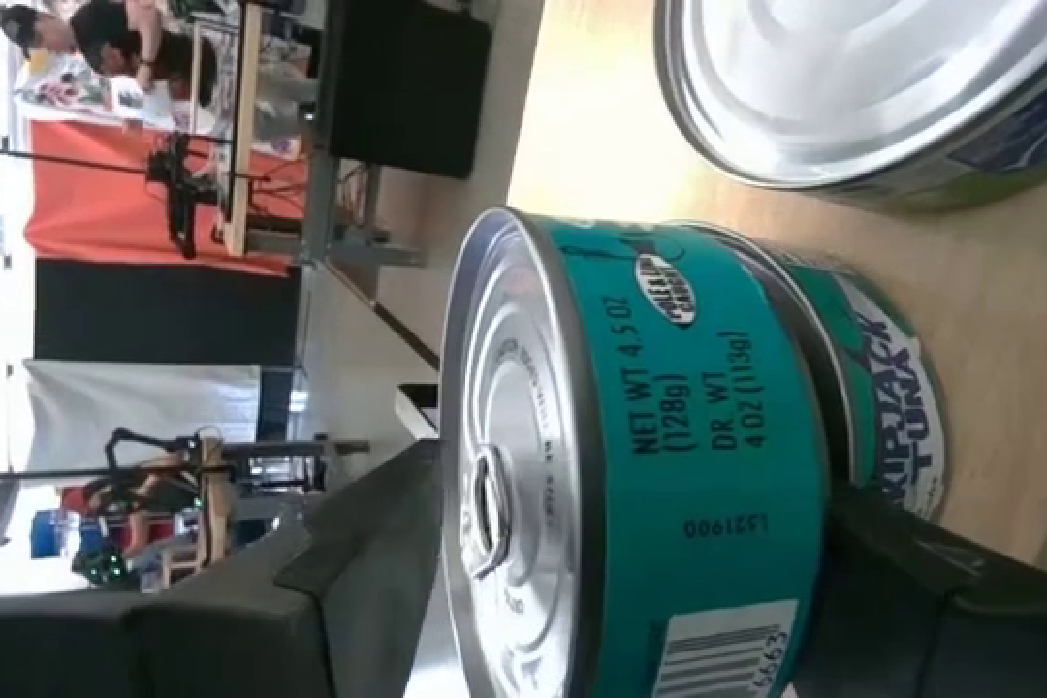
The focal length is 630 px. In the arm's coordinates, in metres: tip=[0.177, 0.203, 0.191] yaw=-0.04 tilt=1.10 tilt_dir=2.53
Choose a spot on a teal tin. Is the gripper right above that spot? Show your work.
Teal tin: at (885, 419)
Spot straight below the gripper: (589, 464)
Offset right in the image ≈ 0.035 m
Offset up in the image ≈ 0.007 m
Image right, in the arm's axes = (cos(yaw), sin(yaw)) = (cos(-0.04), sin(-0.04)) = (0.999, -0.040)
Image up, in the arm's axes = (-sin(yaw), cos(yaw)) = (0.040, 0.999)
Move = offset right * image right + offset up * image up = 0.035 * (0.999, -0.040) + 0.007 * (0.040, 0.999) = (0.035, 0.006) m
New position = tip + move = (0.177, 0.203) + (0.035, 0.006) = (0.212, 0.209) m
Length of the move = sqrt(0.035^2 + 0.006^2) = 0.036 m
Lined up (within 0.02 m)? 0.036 >= 0.02, so no
